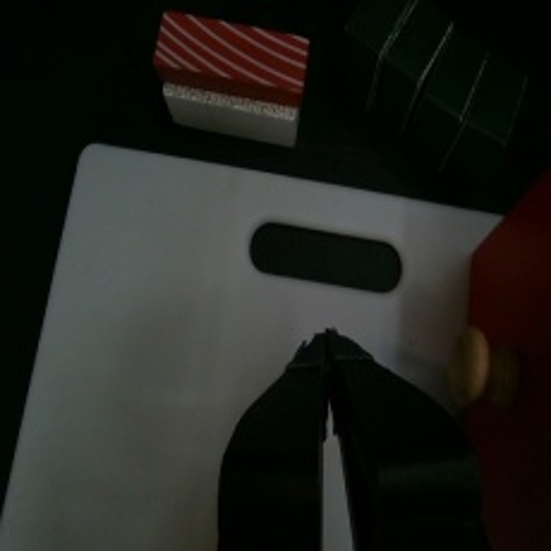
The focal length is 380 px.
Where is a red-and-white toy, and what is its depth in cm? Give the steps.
Position in the image: (235, 70)
Edges: (154, 64), (302, 92)
Size in pixels = √((302 - 154)² + (92 - 64)²) = 151 px
True size ≈ 8.1 cm
Distance from the camera = focal length × true size / size in pixels = 380 × 8.1 / 151 = 20.4 cm
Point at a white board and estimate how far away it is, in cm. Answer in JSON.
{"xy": [171, 315], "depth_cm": 20.1}
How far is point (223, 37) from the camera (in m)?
0.207
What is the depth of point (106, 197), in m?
0.212
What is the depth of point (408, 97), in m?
0.212
